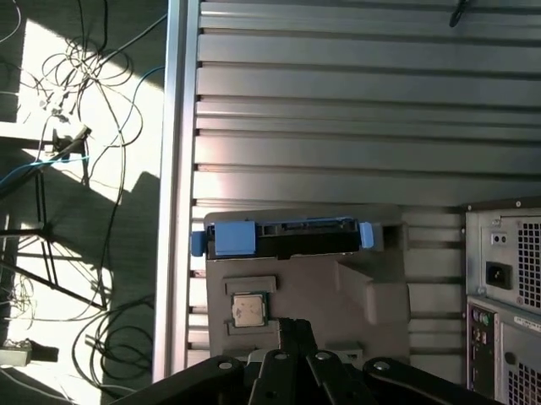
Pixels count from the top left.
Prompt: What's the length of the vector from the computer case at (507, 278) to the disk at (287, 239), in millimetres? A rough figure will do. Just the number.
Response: 247

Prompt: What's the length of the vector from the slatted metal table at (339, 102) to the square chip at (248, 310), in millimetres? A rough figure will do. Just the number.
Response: 253

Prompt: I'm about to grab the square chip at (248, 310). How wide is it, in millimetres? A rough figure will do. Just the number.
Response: 35

